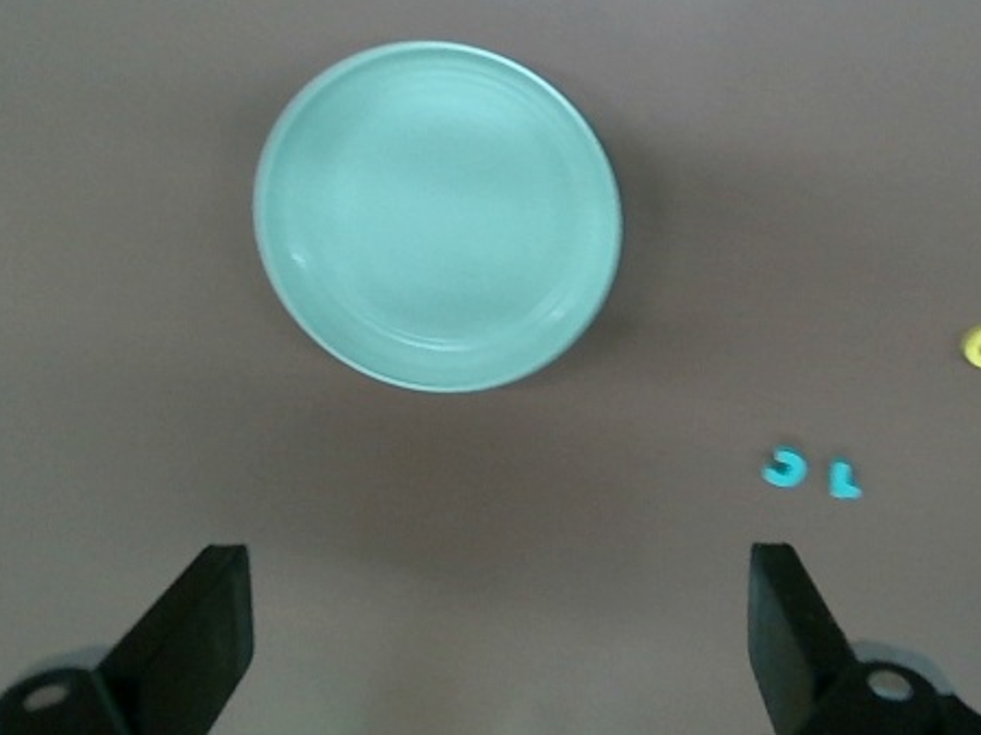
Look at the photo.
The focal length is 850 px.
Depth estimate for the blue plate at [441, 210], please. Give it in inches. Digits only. 18.9
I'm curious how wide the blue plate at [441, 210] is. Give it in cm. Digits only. 19.8
